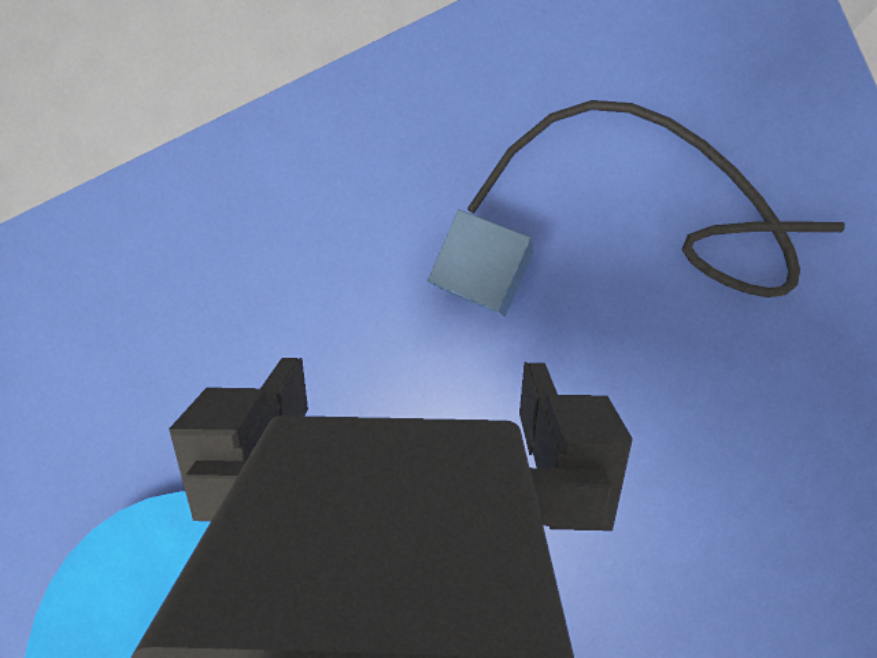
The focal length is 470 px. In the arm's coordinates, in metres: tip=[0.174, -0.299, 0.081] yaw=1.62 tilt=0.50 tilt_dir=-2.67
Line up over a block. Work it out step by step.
Block: pixel (481, 262)
Going straight down, the gripper lands at: (465, 371)
Gap right in the picture ~ 0.014 m
Gap up in the picture ~ 0.053 m
Picture right, in the arm's axes = (cos(yaw), sin(yaw)) = (cos(1.62), sin(1.62)) = (-0.049, 0.999)
Picture up, in the arm's axes = (-sin(yaw), cos(yaw)) = (-0.999, -0.049)
Move = gap right * picture right + gap up * picture up = 0.014 * (-0.049, 0.999) + 0.053 * (-0.999, -0.049) = (-0.054, 0.011) m
Goal = tip + move = (0.174, -0.299) + (-0.054, 0.011) = (0.120, -0.288) m
Length of the move = sqrt((-0.054)**2 + 0.011**2) = 0.055 m
Already lined up (within 0.02 m)? 0.055 >= 0.02, so no
